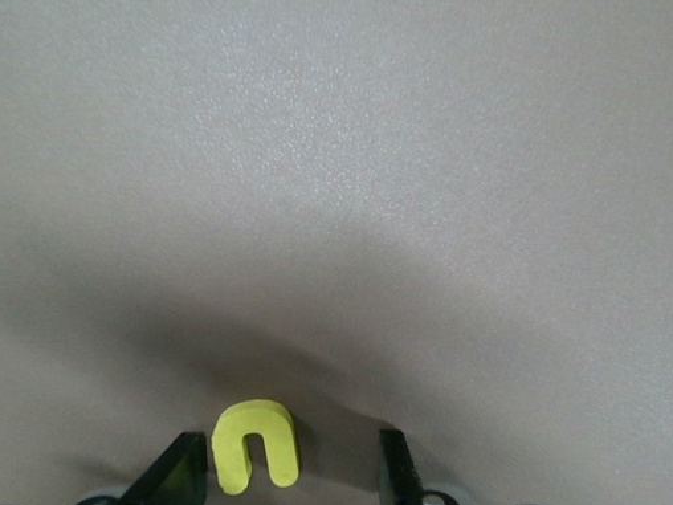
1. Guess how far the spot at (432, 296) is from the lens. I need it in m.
0.150 m.
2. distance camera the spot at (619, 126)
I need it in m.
0.150 m.
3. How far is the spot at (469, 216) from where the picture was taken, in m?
0.149 m.
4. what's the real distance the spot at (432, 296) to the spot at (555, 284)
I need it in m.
0.037 m.
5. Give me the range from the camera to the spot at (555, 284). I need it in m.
0.153 m.
